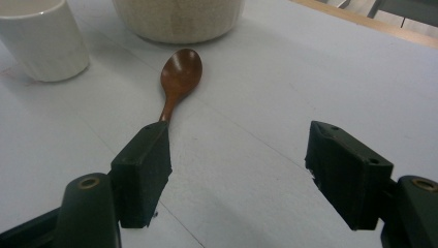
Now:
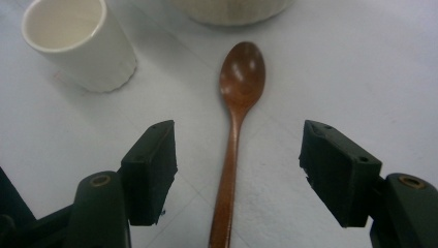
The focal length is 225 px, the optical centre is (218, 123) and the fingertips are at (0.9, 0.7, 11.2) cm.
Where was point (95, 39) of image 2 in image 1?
[45, 19]
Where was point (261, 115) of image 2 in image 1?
[197, 102]
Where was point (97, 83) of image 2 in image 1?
[43, 67]
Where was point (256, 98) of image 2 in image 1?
[193, 88]
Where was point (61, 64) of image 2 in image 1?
[7, 37]
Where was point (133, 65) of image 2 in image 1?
[85, 64]
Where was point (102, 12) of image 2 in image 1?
[59, 4]
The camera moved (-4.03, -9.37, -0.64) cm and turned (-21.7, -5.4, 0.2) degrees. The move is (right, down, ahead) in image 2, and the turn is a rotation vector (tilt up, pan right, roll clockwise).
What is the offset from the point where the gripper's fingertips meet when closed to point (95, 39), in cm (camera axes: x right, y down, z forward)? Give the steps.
Same point in image 1: (45, 19)
Lens distortion: small
Without the rotation = (45, 19) rotated by (21.7, 5.4, -0.2) degrees = (32, -98)
Disparity in y = -98 - 39 = -137 px
Pixels from centre = -98 - 123 = -221 px
Depth = (focal length * move down - pixels from centre * move ahead) / disparity = (225 * (-9.37) - (-221) * (-0.64)) / (-137) = (-2108.25 - 141.44) / (-137) = -2249.69 / (-137) = 16.4 cm
Right of the camera = (x - centre x) * depth / focal length = (95 - 218) * 16.4 / 225 = -9.0 cm
Down from the camera = (y - centre y) * depth / focal length = (39 - 123) * 16.4 / 225 = -6.1 cm
Offset = (right, down, depth) - fingertips = (-9.0, -6.1, 16.4) - (0.9, 0.7, 11.2) = (-9.9, -6.8, 5.2) cm
If I closed now, would that point be between the fingertips? no
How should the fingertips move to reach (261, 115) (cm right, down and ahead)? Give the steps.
Same point in image 1: (197, 102)
Lens distortion: small
Without the rotation = (197, 102) rotated by (21.7, 5.4, -0.2) degrees = (217, 9)
Disparity in y = 9 - 115 = -106 px
Pixels from centre = 9 - 123 = -114 px
Depth = (focal length * move down - pixels from centre * move ahead) / disparity = (225 * (-9.37) - (-114) * (-0.64)) / (-106) = (-2108.25 - 72.96) / (-106) = -2181.21 / (-106) = 20.6 cm
Right of the camera = (x - centre x) * depth / focal length = (261 - 218) * 20.6 / 225 = 3.9 cm
Down from the camera = (y - centre y) * depth / focal length = (115 - 123) * 20.6 / 225 = -0.7 cm
Offset = (right, down, depth) - fingertips = (3.9, -0.7, 20.6) - (0.9, 0.7, 11.2) = (3.0, -1.4, 9.4) cm
If I closed now, would that point be between the fingertips? no
